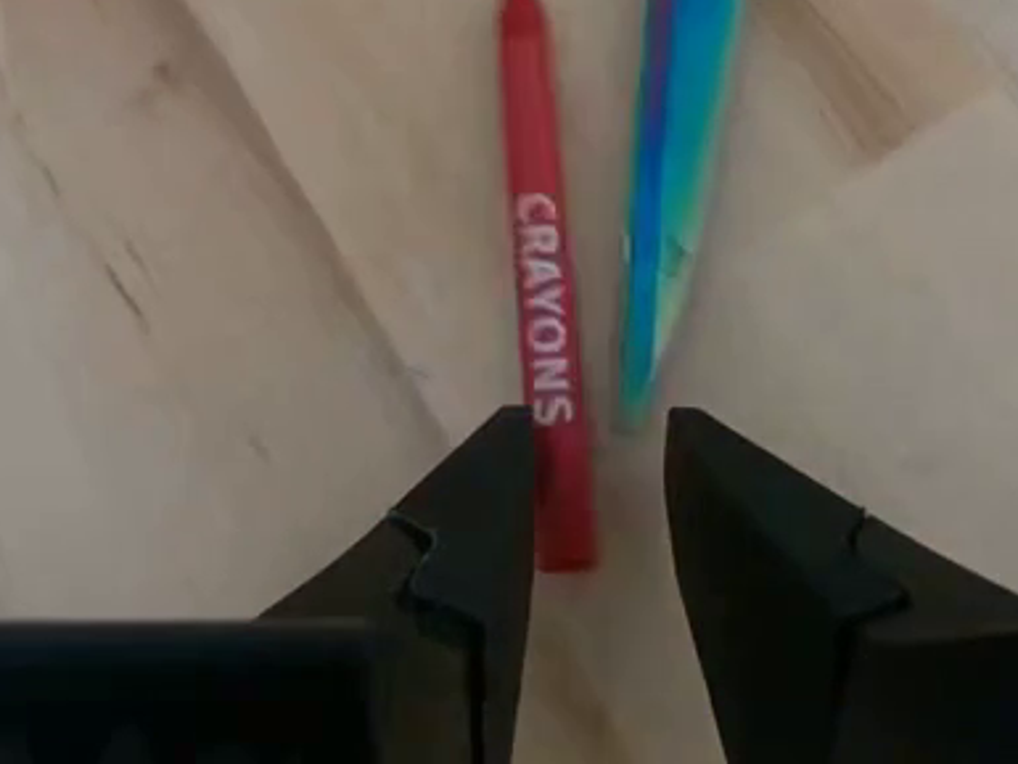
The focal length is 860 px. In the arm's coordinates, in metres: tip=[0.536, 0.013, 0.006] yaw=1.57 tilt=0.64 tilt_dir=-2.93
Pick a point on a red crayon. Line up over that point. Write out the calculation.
Red crayon: pixel (540, 315)
Going straight down, the gripper lands at: (610, 444)
Offset right in the picture ≈ -0.009 m
Offset up in the picture ≈ 0.017 m
Picture right, in the arm's axes = (cos(yaw), sin(yaw)) = (cos(1.57), sin(1.57)) = (0.001, 1.000)
Picture up, in the arm's axes = (-sin(yaw), cos(yaw)) = (-1.000, 0.001)
Move = offset right · picture right + offset up · picture up = -0.009 · (0.001, 1.000) + 0.017 · (-1.000, 0.001) = (-0.017, -0.009) m
Target = tip + move = (0.536, 0.013) + (-0.017, -0.009) = (0.519, 0.004) m
Length of the move = √((-0.017)² + (-0.009)²) = 0.019 m
Lined up to begin with (within 0.02 m)? 0.019 < 0.02, so yes
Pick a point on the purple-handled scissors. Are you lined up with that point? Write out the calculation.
Purple-handled scissors: pixel (688, 104)
Going straight down, the gripper lands at: (610, 444)
Offset right in the picture ≈ 0.012 m
Offset up in the picture ≈ 0.046 m
Picture right, in the arm's axes = (cos(yaw), sin(yaw)) = (cos(1.57), sin(1.57)) = (0.001, 1.000)
Picture up, in the arm's axes = (-sin(yaw), cos(yaw)) = (-1.000, 0.001)
Move = offset right · picture right + offset up · picture up = 0.012 · (0.001, 1.000) + 0.046 · (-1.000, 0.001) = (-0.046, 0.012) m
Target = tip + move = (0.536, 0.013) + (-0.046, 0.012) = (0.490, 0.025) m
Length of the move = √((-0.046)² + 0.012²) = 0.048 m
Lined up (within 0.02 m)? 0.048 ≥ 0.02, so no
